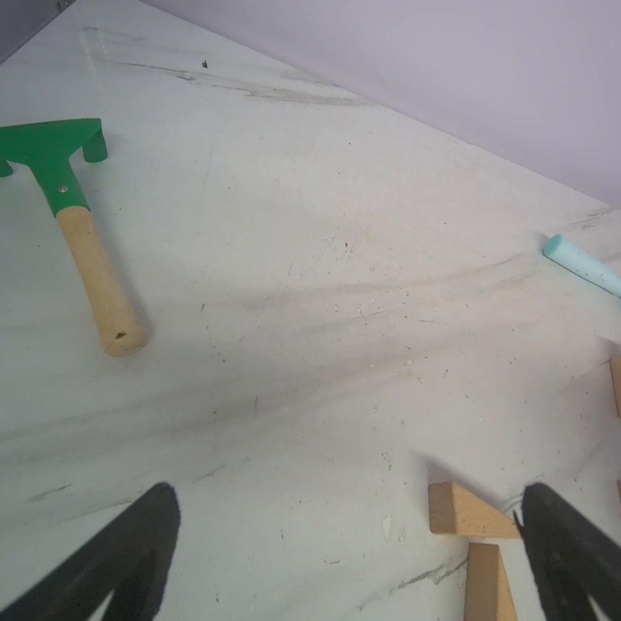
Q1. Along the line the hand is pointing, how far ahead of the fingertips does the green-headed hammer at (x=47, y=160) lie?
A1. 16.6cm

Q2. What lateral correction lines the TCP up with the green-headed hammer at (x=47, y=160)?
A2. left: 18.7cm

